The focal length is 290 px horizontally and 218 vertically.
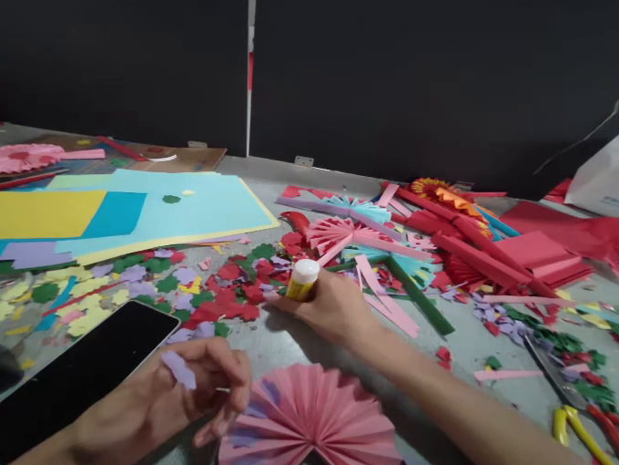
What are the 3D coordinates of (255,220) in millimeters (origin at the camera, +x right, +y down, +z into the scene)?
(-100, -32, 520)

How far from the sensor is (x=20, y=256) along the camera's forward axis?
388mm

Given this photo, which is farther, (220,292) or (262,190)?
(262,190)

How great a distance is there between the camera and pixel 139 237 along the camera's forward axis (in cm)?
44.0

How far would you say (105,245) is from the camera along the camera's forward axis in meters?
0.420

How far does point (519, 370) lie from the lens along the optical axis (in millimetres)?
384

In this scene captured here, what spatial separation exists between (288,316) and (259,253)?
12.8 centimetres

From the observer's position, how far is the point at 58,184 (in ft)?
1.695

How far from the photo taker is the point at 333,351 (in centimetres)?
35.7

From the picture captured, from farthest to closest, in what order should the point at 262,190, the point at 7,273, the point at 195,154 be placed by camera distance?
the point at 195,154
the point at 262,190
the point at 7,273

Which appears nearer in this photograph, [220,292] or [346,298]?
[346,298]

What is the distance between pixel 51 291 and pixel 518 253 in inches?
28.22

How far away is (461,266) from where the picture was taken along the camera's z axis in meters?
0.473

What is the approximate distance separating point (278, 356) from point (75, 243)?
1.156ft

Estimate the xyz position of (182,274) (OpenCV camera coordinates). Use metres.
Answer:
(-0.179, 0.074, 0.408)

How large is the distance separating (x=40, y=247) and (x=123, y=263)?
0.124 metres

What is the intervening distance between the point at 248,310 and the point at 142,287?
0.144m

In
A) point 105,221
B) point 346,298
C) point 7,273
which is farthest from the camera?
point 105,221

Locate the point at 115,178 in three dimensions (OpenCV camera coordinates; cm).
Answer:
(-39.3, -14.6, 55.3)

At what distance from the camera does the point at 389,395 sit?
0.339 meters

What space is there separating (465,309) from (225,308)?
13.32 inches

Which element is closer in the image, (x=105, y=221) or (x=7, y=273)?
(x=7, y=273)

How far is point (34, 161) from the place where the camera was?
557 millimetres
